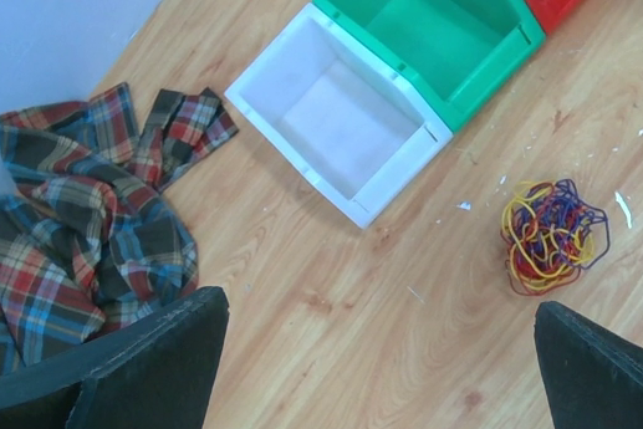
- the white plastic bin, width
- 11.8 cm wide.
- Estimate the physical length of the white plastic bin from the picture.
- Around 18.7 cm long.
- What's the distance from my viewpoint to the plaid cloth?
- Somewhere near 55.3 cm.
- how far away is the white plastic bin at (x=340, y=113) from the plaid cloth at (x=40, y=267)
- I get 35.0 cm.
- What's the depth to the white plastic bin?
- It's about 55.9 cm away.
